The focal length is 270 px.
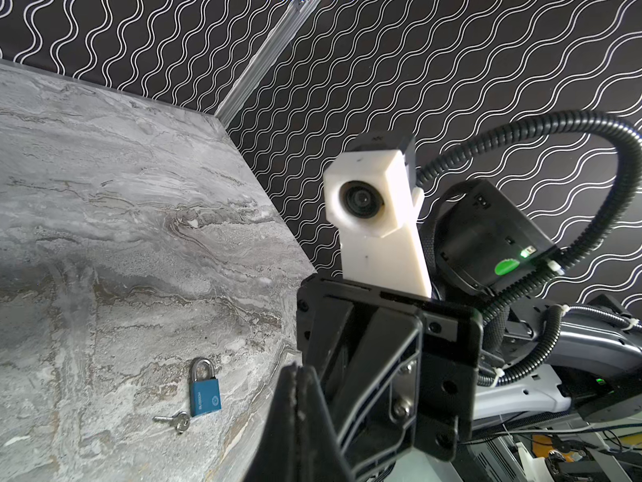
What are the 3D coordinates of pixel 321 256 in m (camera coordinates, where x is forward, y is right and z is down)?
(0.780, -0.003, 0.038)

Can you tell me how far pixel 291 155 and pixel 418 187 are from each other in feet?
2.135

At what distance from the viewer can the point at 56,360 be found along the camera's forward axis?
256mm

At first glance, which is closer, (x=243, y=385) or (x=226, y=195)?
(x=243, y=385)

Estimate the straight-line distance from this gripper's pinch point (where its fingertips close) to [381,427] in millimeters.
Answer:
64

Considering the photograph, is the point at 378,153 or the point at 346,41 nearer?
the point at 378,153

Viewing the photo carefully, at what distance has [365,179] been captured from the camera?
0.360 ft

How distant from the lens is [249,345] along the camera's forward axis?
17.59 inches

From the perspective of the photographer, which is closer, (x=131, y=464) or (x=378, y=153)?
(x=378, y=153)

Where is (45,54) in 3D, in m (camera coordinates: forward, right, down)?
(0.410, -0.474, -0.299)

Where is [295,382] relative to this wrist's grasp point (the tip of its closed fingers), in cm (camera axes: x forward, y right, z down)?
(-1.4, 0.1, -0.6)

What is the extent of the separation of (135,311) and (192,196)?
0.831 ft

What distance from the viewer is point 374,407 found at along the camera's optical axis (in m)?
0.135

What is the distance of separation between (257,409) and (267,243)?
32.6cm

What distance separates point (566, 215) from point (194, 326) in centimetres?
67.0

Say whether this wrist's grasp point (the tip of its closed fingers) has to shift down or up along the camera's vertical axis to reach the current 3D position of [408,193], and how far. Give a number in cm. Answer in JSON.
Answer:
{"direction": "up", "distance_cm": 6.5}

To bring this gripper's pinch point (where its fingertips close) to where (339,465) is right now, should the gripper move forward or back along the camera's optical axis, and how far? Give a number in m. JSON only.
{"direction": "back", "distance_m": 0.038}

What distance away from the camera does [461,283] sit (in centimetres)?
19.2

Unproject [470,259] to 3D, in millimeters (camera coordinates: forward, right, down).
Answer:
(188, 98, 11)

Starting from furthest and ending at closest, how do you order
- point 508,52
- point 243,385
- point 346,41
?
point 346,41 > point 508,52 > point 243,385

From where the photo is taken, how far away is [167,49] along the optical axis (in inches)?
21.41

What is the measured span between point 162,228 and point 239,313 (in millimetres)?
187

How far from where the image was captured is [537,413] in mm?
378

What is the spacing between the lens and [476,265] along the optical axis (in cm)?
18.6

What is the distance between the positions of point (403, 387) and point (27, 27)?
0.669 meters

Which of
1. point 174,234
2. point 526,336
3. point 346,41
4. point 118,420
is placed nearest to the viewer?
point 526,336

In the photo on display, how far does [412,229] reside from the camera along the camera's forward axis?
13.2cm
